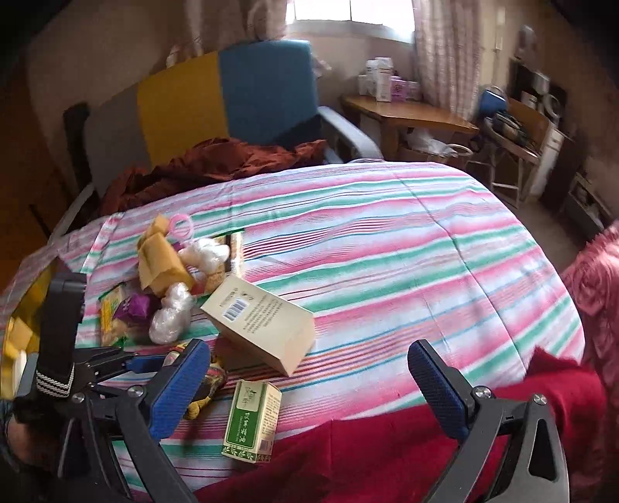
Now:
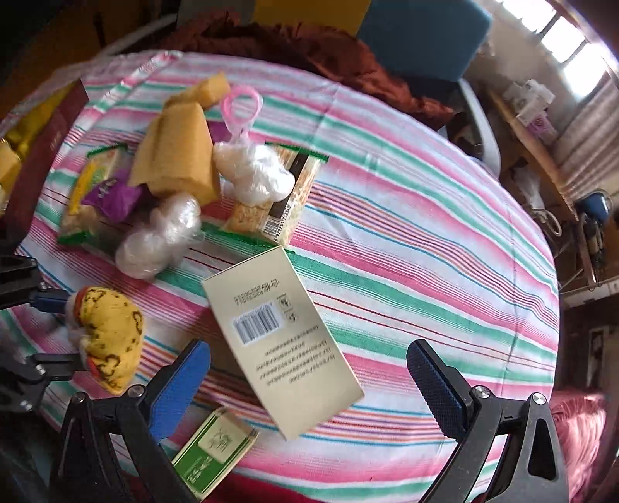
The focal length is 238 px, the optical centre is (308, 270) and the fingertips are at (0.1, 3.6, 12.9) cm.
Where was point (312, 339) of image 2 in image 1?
[266, 302]
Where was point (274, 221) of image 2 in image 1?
[230, 273]
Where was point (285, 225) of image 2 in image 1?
[236, 272]
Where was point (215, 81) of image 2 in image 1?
[158, 220]
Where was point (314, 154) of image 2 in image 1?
[235, 231]
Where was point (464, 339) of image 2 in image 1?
[401, 266]
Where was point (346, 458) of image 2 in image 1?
[360, 385]
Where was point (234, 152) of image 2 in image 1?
[190, 249]
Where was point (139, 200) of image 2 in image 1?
[150, 305]
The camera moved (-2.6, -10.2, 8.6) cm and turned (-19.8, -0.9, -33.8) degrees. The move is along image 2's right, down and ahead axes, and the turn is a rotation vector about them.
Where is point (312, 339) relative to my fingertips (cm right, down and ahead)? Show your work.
Same point in image 1: (266, 302)
Lens distortion: small
Without the rotation = (266, 302) rotated by (19.8, 0.9, 33.8) degrees = (282, 195)
Parallax in y = 195 - 339 = -144 px
Pixels from centre = 195 - 270 = -75 px
Depth = (focal length * move down - pixels from centre * move ahead) / parallax = (238 * (-10.2) - (-75) * 8.6) / (-144) = (-2427.6 - (-645)) / (-144) = -1782.6 / (-144) = 12.4 cm
Right of the camera = (x - centre x) * depth / focal length = (312 - 308) * 12.4 / 238 = 0.2 cm
Down from the camera = (y - centre y) * depth / focal length = (339 - 270) * 12.4 / 238 = 3.6 cm
Offset = (right, down, depth) - fingertips = (0.2, 3.6, 12.4) - (0.1, 3.6, 12.9) = (0.1, 0.0, -0.5) cm
Between the fingers? yes
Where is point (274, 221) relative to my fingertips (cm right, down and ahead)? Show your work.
Same point in image 1: (230, 273)
Lens distortion: small
Without the rotation = (230, 273) rotated by (19.8, 0.9, 33.8) degrees = (265, 145)
Parallax in y = 145 - 221 = -76 px
Pixels from centre = 145 - 270 = -125 px
Depth = (focal length * move down - pixels from centre * move ahead) / parallax = (238 * (-10.2) - (-125) * 8.6) / (-76) = (-2427.6 - (-1075)) / (-76) = -1352.6 / (-76) = 17.8 cm
Right of the camera = (x - centre x) * depth / focal length = (274 - 308) * 17.8 / 238 = -2.5 cm
Down from the camera = (y - centre y) * depth / focal length = (221 - 270) * 17.8 / 238 = -3.7 cm
Offset = (right, down, depth) - fingertips = (-2.5, -3.7, 17.8) - (0.1, 3.6, 12.9) = (-2.6, -7.3, 4.9) cm
Between the fingers? no
